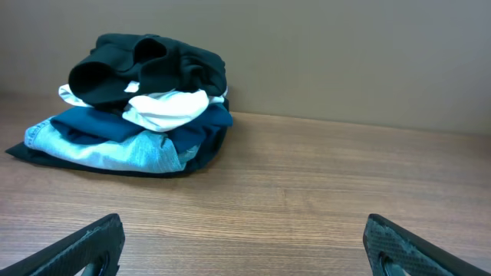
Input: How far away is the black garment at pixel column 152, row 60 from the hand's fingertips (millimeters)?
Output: It's 296 mm.
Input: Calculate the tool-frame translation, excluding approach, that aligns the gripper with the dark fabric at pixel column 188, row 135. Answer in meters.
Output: Shift 0.08 m left and 0.08 m down.
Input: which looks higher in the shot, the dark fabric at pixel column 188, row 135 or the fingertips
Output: The dark fabric at pixel column 188, row 135 is higher in the shot.
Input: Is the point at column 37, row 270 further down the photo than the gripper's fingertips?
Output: Yes.
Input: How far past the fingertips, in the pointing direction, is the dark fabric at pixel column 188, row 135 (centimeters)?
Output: 26 cm in the pointing direction.
